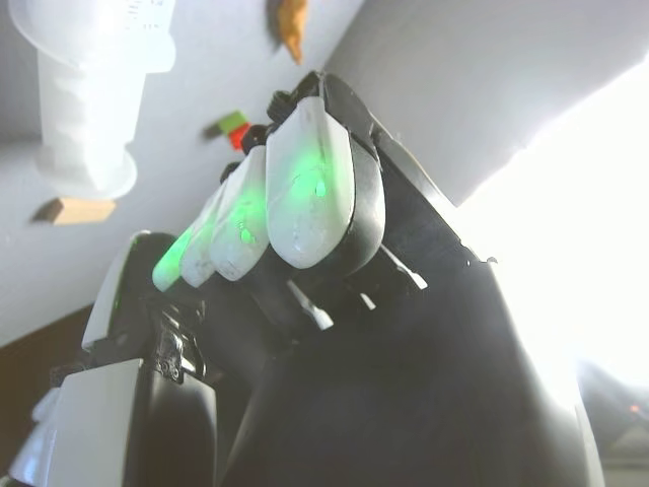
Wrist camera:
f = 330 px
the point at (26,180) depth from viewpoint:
11.0 in
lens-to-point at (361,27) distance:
19.4 in
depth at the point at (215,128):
15.7 in
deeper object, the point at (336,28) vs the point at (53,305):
the point at (53,305)
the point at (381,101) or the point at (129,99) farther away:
the point at (381,101)
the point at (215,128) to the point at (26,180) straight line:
7.5 in
